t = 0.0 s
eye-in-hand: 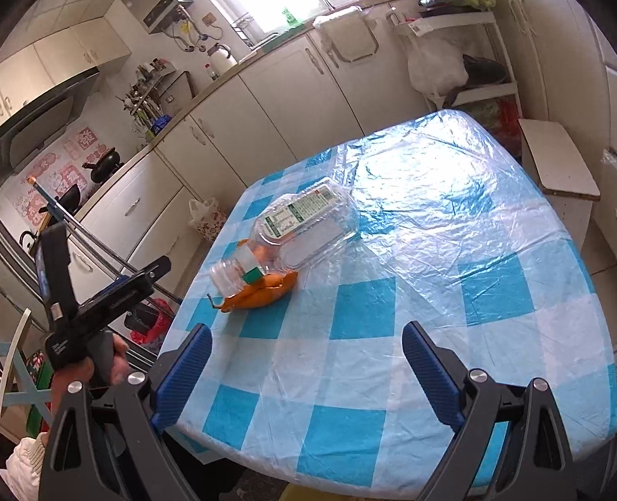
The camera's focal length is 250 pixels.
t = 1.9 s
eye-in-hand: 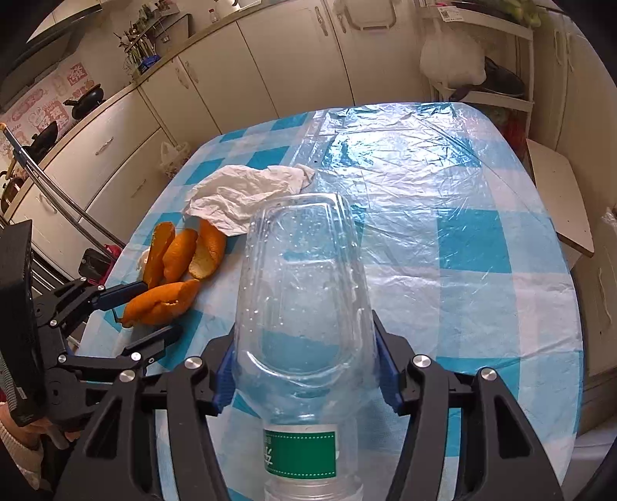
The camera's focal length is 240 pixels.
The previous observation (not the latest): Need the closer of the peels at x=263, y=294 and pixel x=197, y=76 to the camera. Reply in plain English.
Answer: Of the two, the peels at x=263, y=294 and pixel x=197, y=76, the one nearest the camera is the peels at x=263, y=294.
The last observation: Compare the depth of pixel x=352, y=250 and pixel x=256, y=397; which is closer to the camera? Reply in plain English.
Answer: In the comparison between pixel x=352, y=250 and pixel x=256, y=397, the closer to the camera is pixel x=256, y=397.
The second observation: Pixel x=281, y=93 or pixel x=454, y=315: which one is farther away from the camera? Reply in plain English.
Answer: Between pixel x=281, y=93 and pixel x=454, y=315, the more distant from the lens is pixel x=281, y=93.
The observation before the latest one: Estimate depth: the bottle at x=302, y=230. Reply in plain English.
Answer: The z-distance from the camera to the bottle at x=302, y=230 is 23.6 cm.
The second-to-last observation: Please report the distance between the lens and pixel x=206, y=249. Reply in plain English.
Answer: Seen from the camera, pixel x=206, y=249 lies at a depth of 154.7 cm.
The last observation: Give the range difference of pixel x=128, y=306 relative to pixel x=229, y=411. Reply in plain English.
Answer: Along the optical axis, pixel x=128, y=306 is offset behind pixel x=229, y=411 by 3.4 cm.
